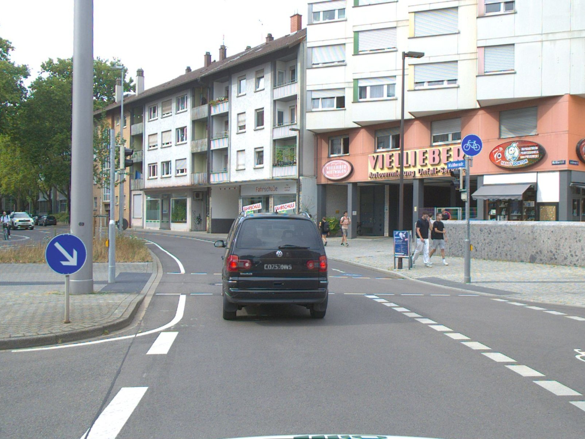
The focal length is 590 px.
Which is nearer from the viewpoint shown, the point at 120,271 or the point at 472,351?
the point at 472,351

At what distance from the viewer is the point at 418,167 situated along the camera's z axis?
34.2 meters

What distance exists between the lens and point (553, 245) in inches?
801

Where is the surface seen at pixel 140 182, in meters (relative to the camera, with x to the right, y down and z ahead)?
(-15.74, -3.71, 61.77)

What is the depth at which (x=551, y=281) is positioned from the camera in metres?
16.3

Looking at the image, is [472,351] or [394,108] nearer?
[472,351]

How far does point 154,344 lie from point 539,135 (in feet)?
82.3

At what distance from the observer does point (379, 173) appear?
36.6 m

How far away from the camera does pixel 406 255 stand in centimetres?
2008

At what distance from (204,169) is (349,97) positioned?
19.8 meters

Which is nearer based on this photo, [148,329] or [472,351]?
[472,351]

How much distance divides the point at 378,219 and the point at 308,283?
33.6 m

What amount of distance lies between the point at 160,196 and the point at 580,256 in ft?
147

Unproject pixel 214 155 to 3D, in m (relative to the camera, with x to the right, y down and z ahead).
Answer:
(-6.68, -5.24, 50.80)

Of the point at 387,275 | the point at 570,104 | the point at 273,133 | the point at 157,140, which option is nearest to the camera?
the point at 387,275

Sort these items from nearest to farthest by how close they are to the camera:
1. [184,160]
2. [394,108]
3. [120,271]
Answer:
1. [120,271]
2. [394,108]
3. [184,160]

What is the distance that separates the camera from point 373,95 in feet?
116

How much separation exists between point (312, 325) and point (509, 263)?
1334cm

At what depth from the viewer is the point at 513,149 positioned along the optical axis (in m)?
29.1

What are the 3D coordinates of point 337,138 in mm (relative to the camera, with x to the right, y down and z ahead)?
(3062, -5193, 39891)

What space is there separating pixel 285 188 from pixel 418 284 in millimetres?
25970

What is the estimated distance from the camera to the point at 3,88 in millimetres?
73038

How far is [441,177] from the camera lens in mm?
33064
